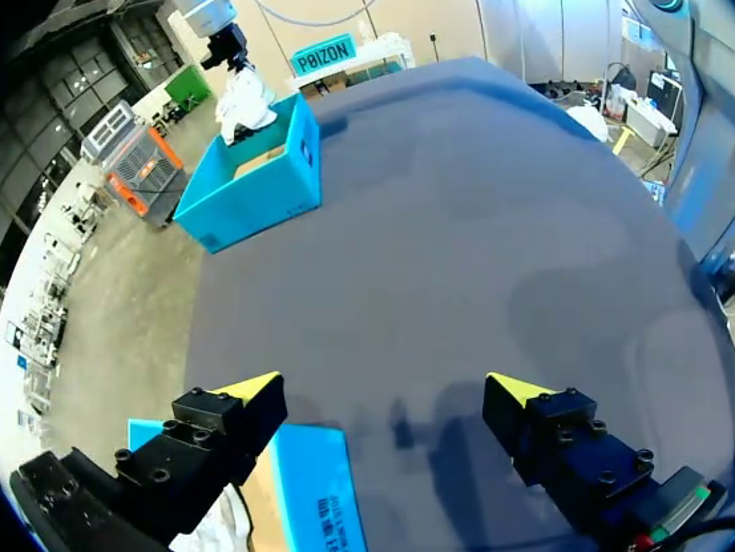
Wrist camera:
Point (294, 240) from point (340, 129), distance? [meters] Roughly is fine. 0.39m
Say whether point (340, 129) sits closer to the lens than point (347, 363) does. no
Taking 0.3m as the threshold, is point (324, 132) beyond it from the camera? yes
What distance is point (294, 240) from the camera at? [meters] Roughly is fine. 0.52m
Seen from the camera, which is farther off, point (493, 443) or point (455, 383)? point (455, 383)
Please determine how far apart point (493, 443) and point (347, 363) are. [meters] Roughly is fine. 0.21m
